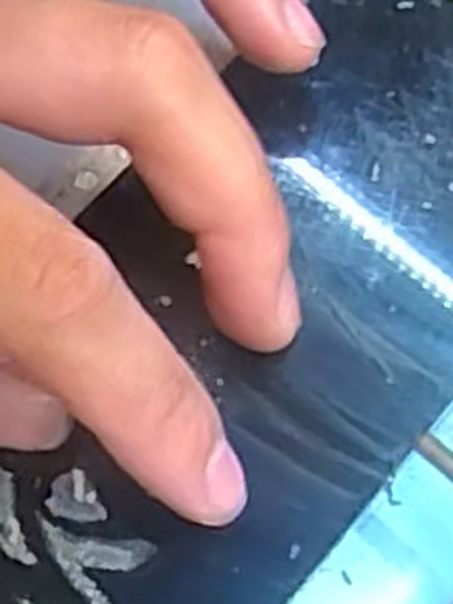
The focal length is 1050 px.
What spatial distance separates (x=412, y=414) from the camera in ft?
0.580

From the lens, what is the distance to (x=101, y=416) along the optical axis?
0.154 meters

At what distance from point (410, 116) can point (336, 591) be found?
9.9cm

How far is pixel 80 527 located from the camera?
0.572 ft

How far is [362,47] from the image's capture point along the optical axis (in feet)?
0.651

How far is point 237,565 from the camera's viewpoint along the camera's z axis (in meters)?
0.171

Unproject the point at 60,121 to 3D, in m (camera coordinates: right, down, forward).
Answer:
(-0.025, -0.027, 0.159)

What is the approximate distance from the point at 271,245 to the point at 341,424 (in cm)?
3.4

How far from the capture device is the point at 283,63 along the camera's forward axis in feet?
0.594

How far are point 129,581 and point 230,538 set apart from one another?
0.017 meters

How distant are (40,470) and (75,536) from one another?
0.041 ft

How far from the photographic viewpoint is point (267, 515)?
17.3cm

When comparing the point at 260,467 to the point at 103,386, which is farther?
the point at 260,467

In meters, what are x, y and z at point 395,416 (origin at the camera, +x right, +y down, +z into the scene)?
(0.029, 0.019, 0.177)

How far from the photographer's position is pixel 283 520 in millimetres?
173

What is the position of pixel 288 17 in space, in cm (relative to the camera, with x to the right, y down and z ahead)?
(1.1, -4.8, 17.5)

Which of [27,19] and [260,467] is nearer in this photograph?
[27,19]

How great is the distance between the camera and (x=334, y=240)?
18.6 centimetres

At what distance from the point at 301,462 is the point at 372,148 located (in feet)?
0.192
